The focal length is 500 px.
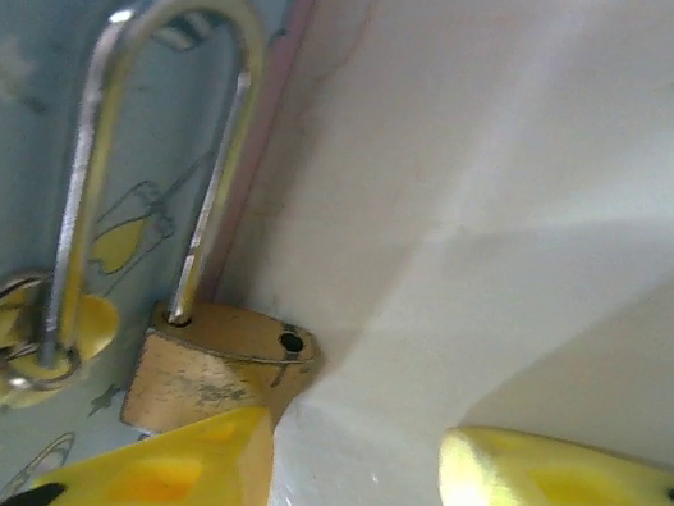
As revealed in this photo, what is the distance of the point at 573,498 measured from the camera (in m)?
0.069

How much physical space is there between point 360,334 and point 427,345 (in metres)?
0.013

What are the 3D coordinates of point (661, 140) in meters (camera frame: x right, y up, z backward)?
(0.040, 0.014, -0.060)

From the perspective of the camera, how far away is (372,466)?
97 millimetres

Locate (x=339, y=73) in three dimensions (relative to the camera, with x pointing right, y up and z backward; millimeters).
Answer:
(0, 28, -79)

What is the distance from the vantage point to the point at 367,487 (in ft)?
0.326

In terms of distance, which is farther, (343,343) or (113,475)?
(343,343)

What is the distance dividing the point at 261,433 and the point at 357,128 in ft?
0.175

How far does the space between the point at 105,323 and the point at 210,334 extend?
0.057 ft

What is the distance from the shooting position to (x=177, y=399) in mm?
86

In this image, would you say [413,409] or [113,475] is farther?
[413,409]

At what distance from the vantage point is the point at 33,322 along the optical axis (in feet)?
0.220

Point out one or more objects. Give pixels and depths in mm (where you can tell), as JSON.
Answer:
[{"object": "box", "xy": [5, 99], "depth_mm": 52}, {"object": "small ring", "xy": [12, 361]}, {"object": "shackle", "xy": [159, 138], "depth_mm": 68}]

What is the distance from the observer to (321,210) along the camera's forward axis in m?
0.087

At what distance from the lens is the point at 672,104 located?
0.191 feet

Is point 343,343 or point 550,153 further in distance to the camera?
point 343,343

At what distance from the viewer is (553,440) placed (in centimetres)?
7.6
